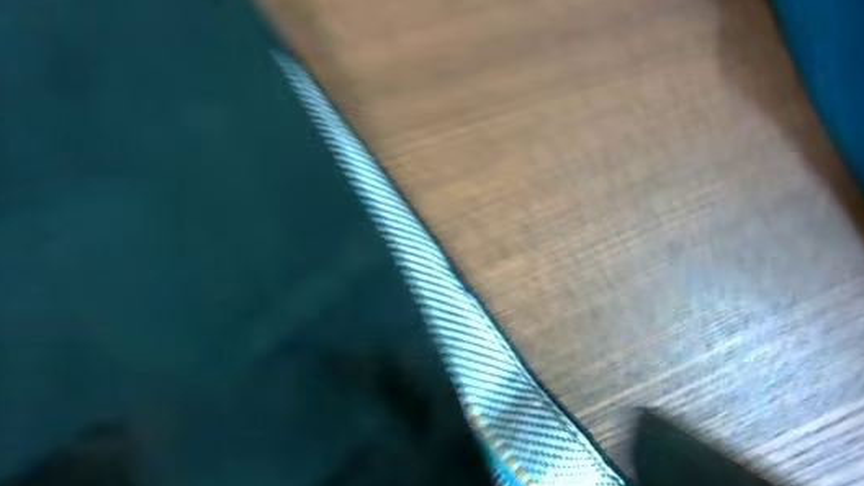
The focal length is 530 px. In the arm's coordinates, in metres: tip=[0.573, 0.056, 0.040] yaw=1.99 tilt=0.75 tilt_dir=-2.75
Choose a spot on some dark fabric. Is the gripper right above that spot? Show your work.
Dark fabric: at (146, 287)
Where the gripper would land: (401, 425)
Gap right in the image ≈ -0.067 m
Gap up in the image ≈ 0.032 m
Image right, in the arm's axes = (cos(yaw), sin(yaw)) = (cos(1.99), sin(1.99)) = (-0.407, 0.913)
Image up, in the arm's axes = (-sin(yaw), cos(yaw)) = (-0.913, -0.407)
Move = gap right × image right + gap up × image up = -0.067 × (-0.407, 0.913) + 0.032 × (-0.913, -0.407) = (-0.002, -0.074) m
Target = tip + move = (0.573, 0.056) + (-0.002, -0.074) = (0.571, -0.018) m
Length of the move = √((-0.002)² + (-0.074)²) = 0.074 m
Lined up (within 0.02 m)? 0.074 ≥ 0.02, so no
